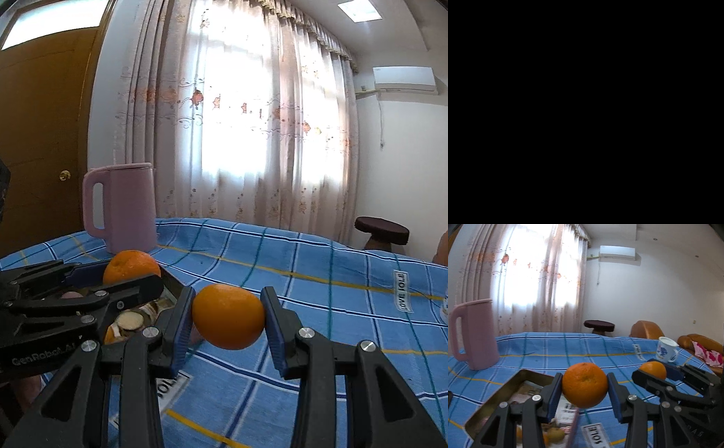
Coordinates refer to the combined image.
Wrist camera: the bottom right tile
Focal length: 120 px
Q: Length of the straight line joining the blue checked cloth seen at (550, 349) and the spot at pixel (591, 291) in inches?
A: 94.8 in
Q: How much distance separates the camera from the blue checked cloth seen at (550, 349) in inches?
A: I'd estimate 15.9 in.
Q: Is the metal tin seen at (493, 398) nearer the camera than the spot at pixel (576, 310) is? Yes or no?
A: yes
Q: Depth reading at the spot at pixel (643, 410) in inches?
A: Around 2.2 in.
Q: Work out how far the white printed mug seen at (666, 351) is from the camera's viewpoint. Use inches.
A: Roughly 16.3 in from the viewpoint.
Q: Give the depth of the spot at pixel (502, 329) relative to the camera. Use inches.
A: The depth is 33.5 in.
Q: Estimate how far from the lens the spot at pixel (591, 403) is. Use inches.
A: The spot at pixel (591, 403) sits about 3.5 in away.
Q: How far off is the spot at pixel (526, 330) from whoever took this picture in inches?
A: Estimated at 46.4 in.
